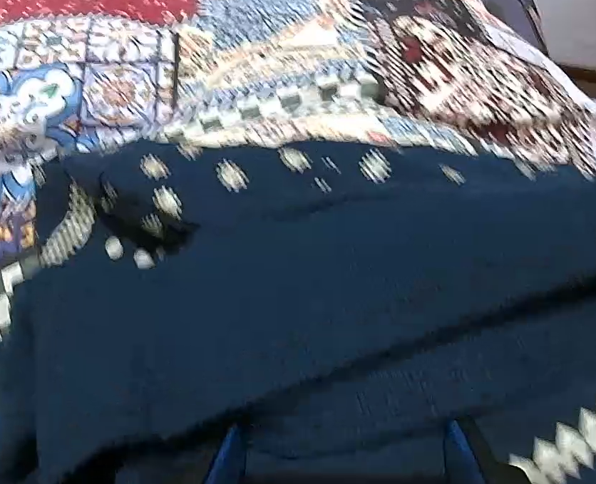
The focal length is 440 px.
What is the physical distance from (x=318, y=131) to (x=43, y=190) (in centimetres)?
14.0

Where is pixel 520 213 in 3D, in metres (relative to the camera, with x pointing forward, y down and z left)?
(0.123, -0.011, -0.068)

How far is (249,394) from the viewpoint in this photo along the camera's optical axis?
110mm

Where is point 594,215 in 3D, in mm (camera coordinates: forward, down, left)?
(115, -12, -93)

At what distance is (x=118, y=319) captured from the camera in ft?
0.420

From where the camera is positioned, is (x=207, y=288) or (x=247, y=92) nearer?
(x=207, y=288)

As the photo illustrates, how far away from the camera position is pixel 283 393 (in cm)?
11.1

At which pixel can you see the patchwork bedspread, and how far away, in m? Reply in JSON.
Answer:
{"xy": [73, 72], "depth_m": 0.326}

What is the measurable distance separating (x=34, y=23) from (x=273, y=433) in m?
0.429

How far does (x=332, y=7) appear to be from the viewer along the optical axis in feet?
1.212

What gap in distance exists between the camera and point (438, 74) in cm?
33.6

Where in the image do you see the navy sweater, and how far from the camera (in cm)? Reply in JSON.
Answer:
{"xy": [345, 286], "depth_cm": 12.3}

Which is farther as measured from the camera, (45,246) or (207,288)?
(45,246)

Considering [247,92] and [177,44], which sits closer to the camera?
[247,92]

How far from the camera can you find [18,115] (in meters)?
0.294

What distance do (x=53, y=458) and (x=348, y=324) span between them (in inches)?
3.75

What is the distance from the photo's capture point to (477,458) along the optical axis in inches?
3.26

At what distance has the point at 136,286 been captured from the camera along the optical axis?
13.6cm
